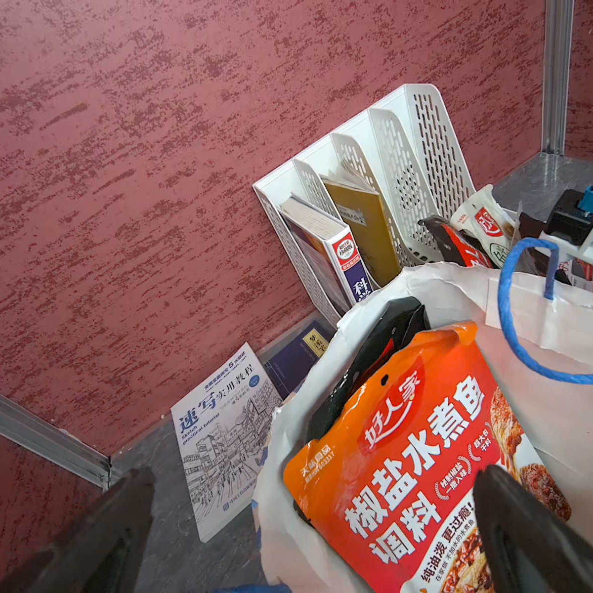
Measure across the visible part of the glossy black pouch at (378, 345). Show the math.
Physical size ≈ 12.4 cm
Edges: (316, 409), (421, 303)
Size in the image = √((421 − 316)² + (409 − 303)²) = 149 px
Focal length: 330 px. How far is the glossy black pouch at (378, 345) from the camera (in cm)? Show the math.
Distance = focal length × physical size ÷ size in the image = 330 × 12.4 ÷ 149 = 27.5 cm
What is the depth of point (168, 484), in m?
0.550
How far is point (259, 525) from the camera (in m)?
0.195
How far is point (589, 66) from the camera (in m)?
0.656
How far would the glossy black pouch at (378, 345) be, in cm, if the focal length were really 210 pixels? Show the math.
Distance = focal length × physical size ÷ size in the image = 210 × 12.4 ÷ 149 = 17.5 cm
